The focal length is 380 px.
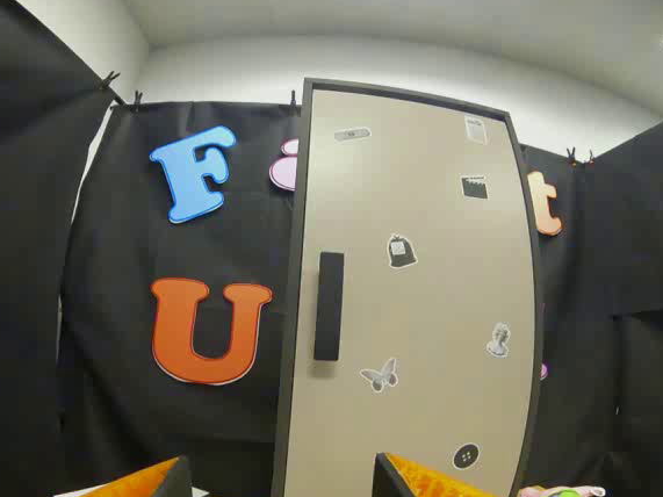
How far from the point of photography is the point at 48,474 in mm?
552

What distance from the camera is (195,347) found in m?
0.820

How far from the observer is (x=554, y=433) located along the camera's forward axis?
0.814 meters

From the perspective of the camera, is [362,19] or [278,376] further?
[362,19]

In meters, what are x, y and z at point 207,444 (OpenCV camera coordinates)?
(-0.295, 0.531, 0.741)

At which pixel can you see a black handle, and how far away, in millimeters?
(329, 305), 438 millimeters

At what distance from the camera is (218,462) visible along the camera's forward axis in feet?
2.399

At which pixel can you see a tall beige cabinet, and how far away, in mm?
[413,329], 459 mm

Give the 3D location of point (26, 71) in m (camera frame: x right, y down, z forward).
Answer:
(-0.752, -0.573, 0.606)

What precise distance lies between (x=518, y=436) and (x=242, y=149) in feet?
3.383

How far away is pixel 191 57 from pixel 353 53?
0.828 m

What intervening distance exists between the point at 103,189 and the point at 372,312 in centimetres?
87.1

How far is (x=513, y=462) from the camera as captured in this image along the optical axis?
0.408 metres

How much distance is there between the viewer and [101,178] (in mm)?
912

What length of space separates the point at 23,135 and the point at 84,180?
275 millimetres

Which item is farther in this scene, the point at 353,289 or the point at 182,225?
the point at 182,225

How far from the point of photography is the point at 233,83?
1.563 m

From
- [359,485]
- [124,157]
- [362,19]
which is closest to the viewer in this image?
[359,485]

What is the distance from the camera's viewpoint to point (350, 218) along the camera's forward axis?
19.45 inches
